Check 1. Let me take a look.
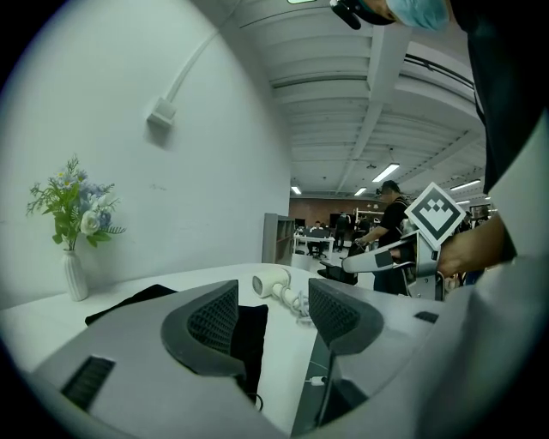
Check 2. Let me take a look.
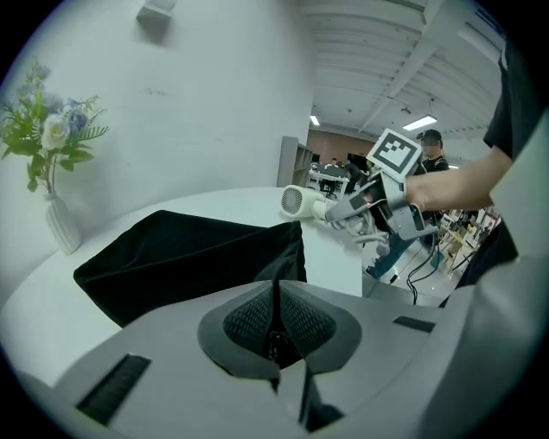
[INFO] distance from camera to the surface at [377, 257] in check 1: 0.5ft.
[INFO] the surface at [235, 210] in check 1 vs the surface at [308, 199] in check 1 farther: The surface at [308, 199] in check 1.
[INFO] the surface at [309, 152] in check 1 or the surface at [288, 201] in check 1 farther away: The surface at [309, 152] in check 1.
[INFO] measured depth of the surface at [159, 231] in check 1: 1.3ft.
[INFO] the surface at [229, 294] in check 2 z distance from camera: 0.3ft.
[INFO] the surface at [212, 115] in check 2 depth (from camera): 1.3ft.
